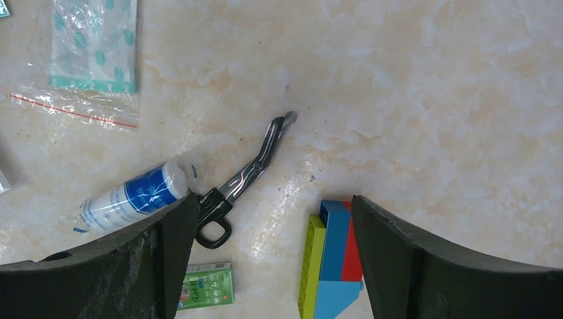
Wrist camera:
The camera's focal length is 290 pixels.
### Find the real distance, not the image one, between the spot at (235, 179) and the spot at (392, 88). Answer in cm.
16.4 centimeters.

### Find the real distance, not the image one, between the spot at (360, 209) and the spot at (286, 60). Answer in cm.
16.2 centimeters.

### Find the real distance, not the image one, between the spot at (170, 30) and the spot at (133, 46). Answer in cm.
3.3 centimeters.

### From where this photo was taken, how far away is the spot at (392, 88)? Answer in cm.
25.9 centimeters.

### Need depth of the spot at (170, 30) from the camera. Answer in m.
0.238 meters.

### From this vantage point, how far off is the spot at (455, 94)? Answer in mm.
264 millimeters.

